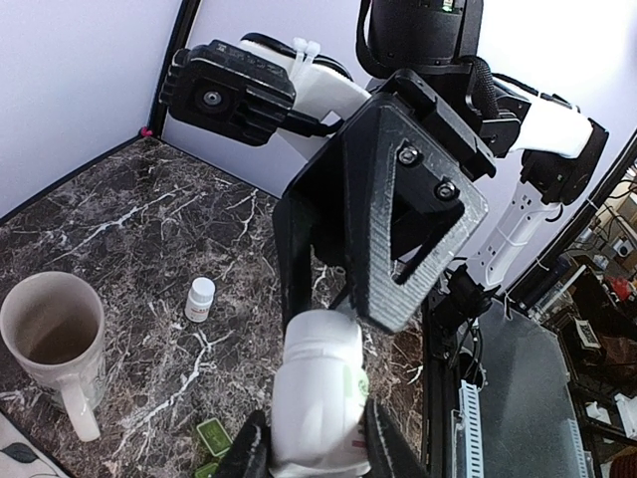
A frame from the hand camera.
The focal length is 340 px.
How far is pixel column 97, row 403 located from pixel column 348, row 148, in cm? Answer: 35.3
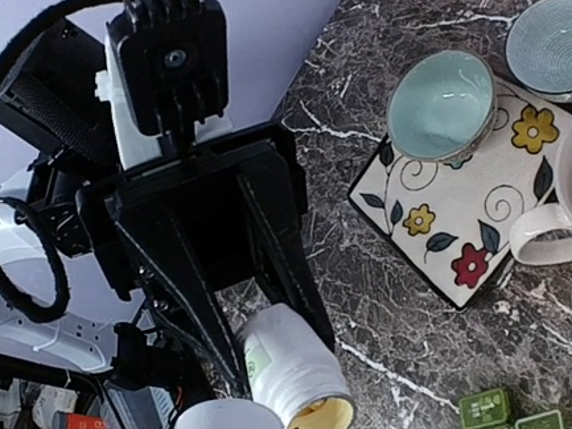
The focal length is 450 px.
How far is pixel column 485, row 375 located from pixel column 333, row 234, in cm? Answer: 25.5
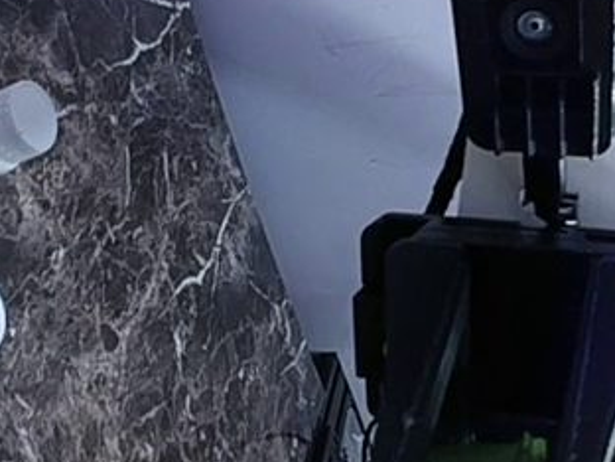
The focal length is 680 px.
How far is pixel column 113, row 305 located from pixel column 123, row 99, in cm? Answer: 14.2
